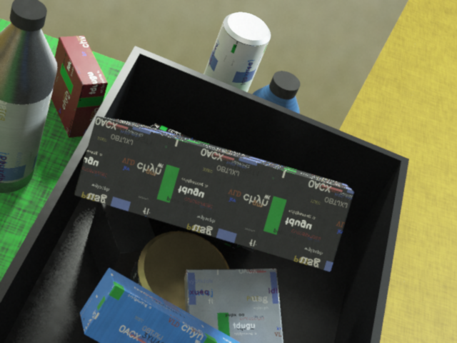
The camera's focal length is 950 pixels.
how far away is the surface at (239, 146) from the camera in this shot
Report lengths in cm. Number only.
99.9
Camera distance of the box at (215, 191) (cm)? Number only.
73.7
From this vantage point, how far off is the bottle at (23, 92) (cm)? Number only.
84.0
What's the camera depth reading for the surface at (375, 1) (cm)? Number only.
135.4
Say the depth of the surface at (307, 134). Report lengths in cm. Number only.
96.7
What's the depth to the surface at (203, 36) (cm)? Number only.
144.6
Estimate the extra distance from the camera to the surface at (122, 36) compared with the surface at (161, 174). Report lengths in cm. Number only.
73.1
